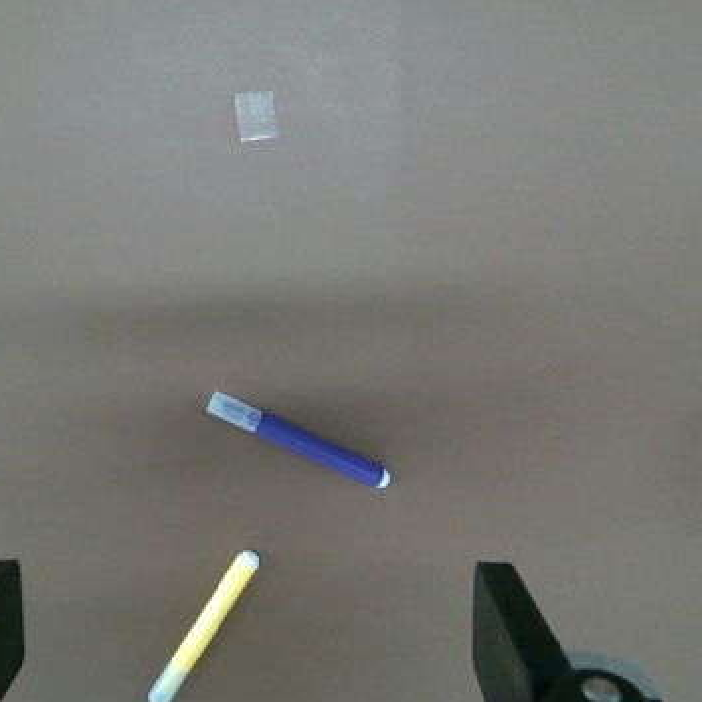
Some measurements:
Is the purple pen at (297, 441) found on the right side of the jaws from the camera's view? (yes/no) yes
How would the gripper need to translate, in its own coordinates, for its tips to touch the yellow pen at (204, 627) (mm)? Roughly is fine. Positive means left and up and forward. 54, -202, 346
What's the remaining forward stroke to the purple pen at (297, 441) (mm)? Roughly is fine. 343
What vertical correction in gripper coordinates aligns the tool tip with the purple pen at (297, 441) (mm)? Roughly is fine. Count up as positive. -70
